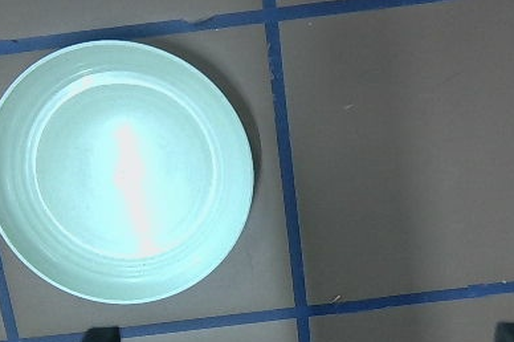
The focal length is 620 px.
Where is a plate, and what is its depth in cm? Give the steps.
Position in the image: (117, 172)
Edge pixels: (117, 41), (117, 302)
Apparent size = 302 - 41 = 261 px
True size: about 19.6 cm
Distance from the camera = focal length * true size / apparent size = 620 * 19.6 / 261 = 46.6 cm
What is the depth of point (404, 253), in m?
0.497
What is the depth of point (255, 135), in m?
0.472
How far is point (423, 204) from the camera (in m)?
0.487
